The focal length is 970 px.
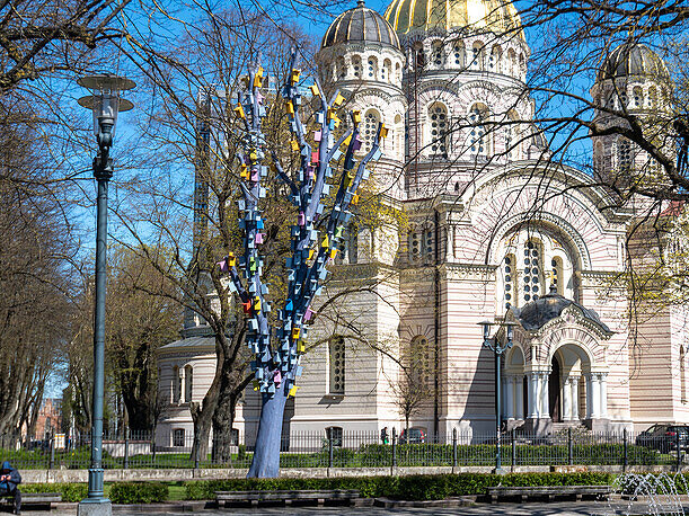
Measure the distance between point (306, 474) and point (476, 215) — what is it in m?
17.1

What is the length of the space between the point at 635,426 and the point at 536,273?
26.0 feet

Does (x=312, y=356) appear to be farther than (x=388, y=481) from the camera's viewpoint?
Yes

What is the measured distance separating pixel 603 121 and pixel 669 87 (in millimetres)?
7310

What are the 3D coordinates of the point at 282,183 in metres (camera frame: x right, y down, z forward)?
(-1.55, -1.90, 24.78)

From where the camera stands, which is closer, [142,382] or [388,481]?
[388,481]

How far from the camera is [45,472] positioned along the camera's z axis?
26.9 metres

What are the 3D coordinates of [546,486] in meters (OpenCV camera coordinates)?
(4.80, 5.43, 22.73)

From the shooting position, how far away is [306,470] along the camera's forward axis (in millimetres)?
27748

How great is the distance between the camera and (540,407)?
38.0 metres

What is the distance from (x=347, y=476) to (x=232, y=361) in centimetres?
444

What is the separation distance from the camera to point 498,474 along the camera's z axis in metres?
23.9

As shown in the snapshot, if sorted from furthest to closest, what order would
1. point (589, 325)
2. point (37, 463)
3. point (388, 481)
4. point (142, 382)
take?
point (142, 382)
point (589, 325)
point (37, 463)
point (388, 481)

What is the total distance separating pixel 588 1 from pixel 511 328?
28.2 meters

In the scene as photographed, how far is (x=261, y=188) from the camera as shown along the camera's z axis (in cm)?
2249

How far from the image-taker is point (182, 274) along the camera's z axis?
2906 cm

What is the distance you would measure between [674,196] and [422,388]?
89.8 feet

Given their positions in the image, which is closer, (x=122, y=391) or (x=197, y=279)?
(x=197, y=279)

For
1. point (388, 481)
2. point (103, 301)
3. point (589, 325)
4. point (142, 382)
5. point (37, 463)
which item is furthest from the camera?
point (142, 382)

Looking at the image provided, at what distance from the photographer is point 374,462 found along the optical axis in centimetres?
2906

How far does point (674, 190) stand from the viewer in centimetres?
1540

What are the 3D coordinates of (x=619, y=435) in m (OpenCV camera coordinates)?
(11.07, 7.16, 38.27)

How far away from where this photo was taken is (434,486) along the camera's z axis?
2144 cm
